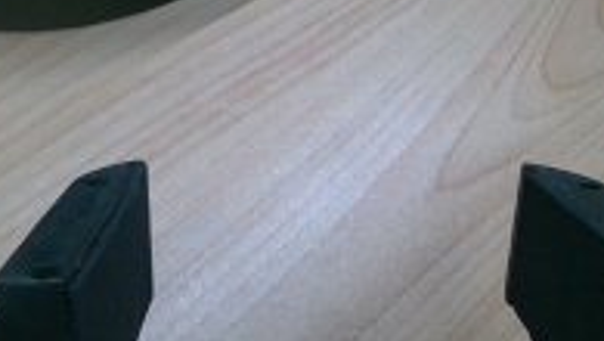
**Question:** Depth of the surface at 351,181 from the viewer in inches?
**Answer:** 6 inches.

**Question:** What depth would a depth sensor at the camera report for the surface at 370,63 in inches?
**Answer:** 7 inches.

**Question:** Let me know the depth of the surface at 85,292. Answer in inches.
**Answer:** 3 inches.

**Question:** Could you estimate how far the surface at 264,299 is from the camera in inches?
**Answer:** 5 inches.

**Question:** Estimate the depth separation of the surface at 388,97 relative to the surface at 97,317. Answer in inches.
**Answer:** 4 inches.

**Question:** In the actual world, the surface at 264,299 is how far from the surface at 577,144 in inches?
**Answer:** 3 inches.

